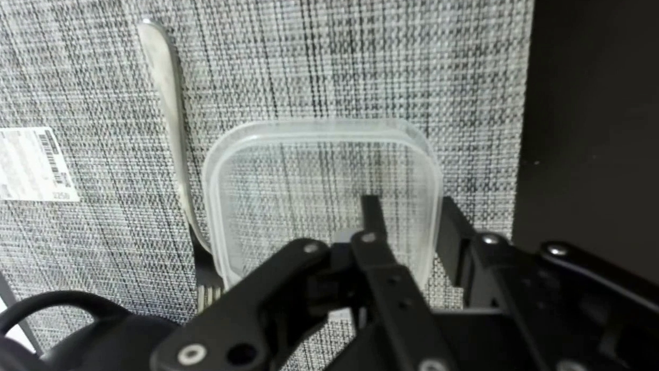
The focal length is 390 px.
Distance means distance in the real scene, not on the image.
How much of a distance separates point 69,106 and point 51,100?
0.036 ft

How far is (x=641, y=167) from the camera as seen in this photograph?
0.15m

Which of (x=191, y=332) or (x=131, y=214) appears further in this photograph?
(x=131, y=214)

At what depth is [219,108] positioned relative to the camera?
18.4cm

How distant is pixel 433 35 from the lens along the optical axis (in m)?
0.15

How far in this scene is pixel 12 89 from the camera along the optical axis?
209mm

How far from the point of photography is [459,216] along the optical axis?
0.16 metres

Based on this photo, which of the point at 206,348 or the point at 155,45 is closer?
the point at 206,348

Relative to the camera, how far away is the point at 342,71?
0.16 metres

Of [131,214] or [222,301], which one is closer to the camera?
[222,301]

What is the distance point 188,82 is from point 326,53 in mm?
67

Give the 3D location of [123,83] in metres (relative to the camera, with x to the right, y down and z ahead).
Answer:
(-0.099, -0.049, 0.190)

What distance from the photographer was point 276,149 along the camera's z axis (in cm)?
18.5

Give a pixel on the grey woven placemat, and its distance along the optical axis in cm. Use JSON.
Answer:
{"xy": [481, 100], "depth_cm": 15.2}

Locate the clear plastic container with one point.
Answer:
[289,180]

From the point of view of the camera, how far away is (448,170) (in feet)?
0.55

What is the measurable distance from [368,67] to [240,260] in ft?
0.41

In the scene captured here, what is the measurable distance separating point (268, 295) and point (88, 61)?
0.526 ft

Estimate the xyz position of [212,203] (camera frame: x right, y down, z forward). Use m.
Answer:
(-0.060, 0.009, 0.204)
